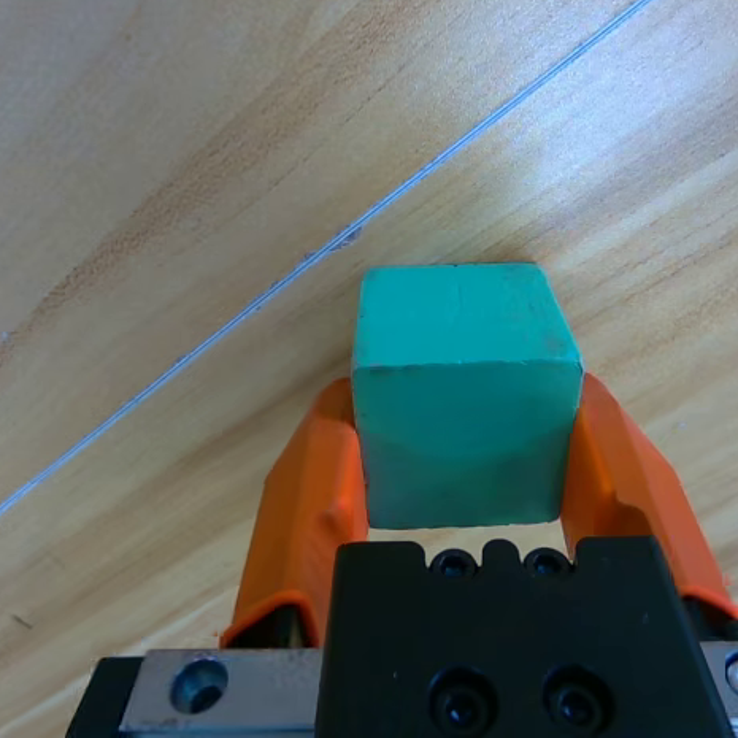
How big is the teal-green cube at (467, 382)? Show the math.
Actual size ~ 5.4 cm
Endpoints: (463, 266), (472, 526)
Size in pixels = sqrt((472 - 463)**2 + (526 - 266)**2) = 260 px
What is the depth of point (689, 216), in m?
0.136
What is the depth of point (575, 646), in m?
0.066
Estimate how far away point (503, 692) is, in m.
0.062
